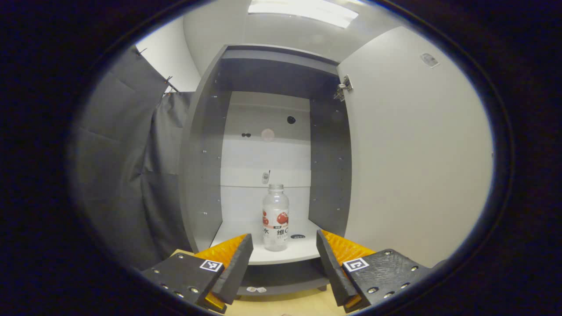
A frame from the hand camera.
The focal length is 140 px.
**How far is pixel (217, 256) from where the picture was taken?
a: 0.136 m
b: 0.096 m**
b

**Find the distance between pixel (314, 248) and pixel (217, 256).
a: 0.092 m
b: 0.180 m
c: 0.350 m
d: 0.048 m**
c

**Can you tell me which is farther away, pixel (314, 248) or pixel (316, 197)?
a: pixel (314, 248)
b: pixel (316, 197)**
b

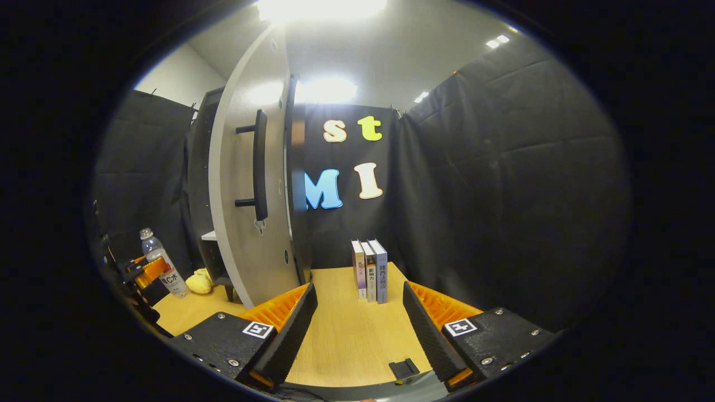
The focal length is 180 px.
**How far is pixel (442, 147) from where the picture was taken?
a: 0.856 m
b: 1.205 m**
a

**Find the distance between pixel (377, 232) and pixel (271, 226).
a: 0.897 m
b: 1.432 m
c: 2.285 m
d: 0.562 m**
a

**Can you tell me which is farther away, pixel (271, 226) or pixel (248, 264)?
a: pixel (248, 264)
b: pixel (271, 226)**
b

